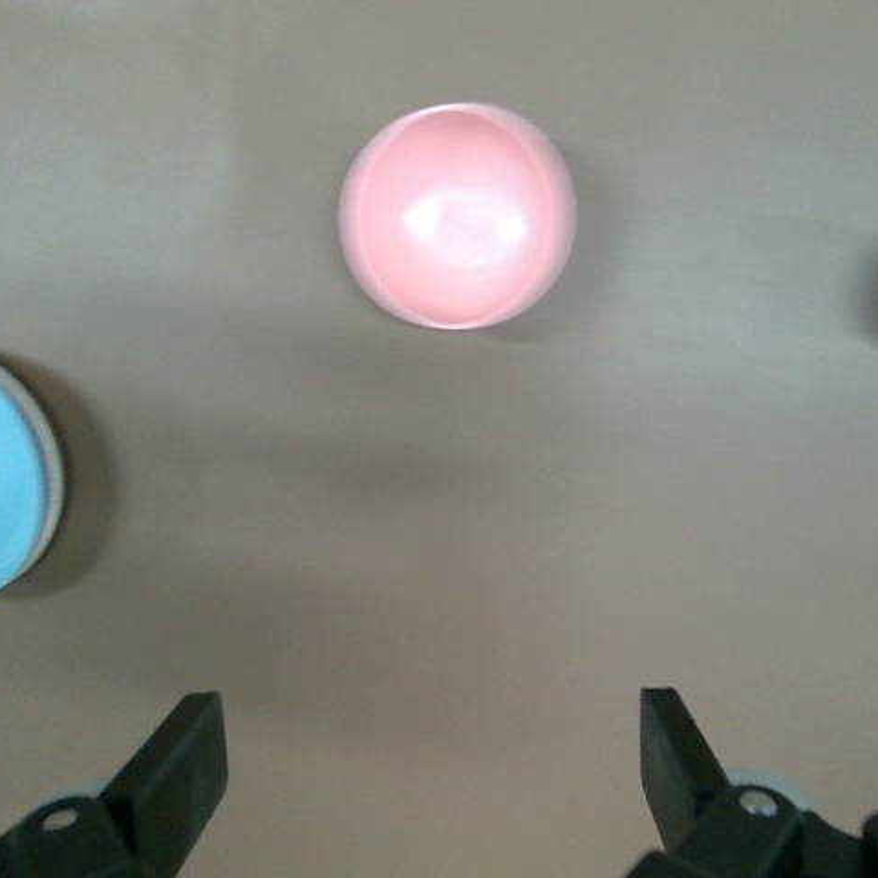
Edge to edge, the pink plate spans 15.7cm.
